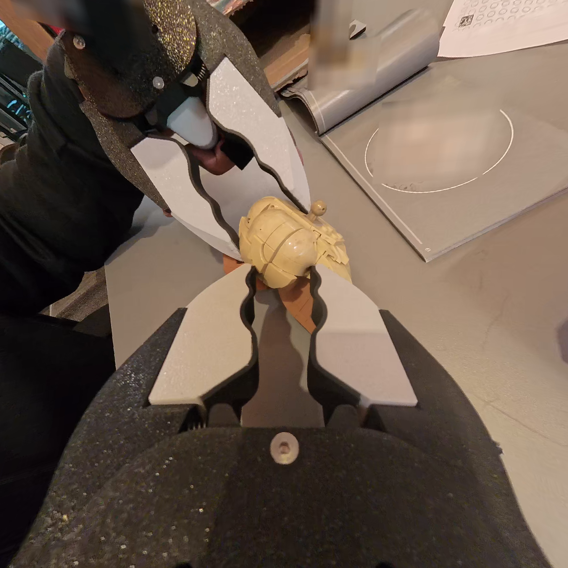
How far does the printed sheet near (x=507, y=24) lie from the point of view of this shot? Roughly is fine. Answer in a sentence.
Along the camera's viewing axis, the printed sheet near (x=507, y=24) is 22 cm out.
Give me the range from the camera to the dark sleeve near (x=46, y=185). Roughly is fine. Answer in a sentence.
The dark sleeve near (x=46, y=185) sits 24 cm from the camera.
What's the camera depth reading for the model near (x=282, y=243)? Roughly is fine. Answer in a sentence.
The photo places the model near (x=282, y=243) at a depth of 13 cm.
